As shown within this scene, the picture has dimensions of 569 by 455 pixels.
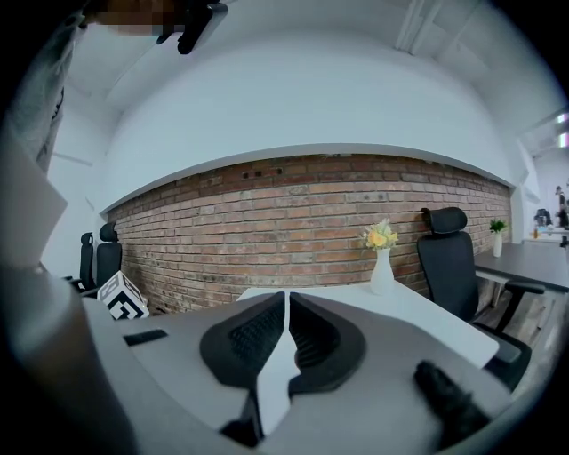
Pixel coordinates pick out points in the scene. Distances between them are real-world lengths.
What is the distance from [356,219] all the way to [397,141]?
0.464 metres

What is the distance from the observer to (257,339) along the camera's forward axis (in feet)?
0.229

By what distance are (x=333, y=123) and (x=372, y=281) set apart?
0.750m

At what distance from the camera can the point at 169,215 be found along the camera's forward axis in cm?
79.5

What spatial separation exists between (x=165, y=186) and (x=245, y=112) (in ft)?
2.645

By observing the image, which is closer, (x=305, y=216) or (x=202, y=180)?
(x=305, y=216)

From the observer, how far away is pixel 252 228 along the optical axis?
711 mm

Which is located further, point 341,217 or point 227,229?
point 227,229

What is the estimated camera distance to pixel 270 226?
69.9 cm

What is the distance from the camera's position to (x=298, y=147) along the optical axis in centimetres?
57.1

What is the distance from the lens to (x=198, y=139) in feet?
1.998

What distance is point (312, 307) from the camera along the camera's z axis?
80 millimetres

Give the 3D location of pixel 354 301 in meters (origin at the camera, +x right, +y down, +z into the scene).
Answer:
(0.280, 0.310, 0.480)

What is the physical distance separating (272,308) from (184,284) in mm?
1042

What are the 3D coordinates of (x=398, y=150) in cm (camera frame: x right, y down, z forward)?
(58.6, -39.8, 52.4)

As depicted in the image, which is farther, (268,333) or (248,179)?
(248,179)

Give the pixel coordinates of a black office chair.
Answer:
(450,254)

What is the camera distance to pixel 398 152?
1.769 feet
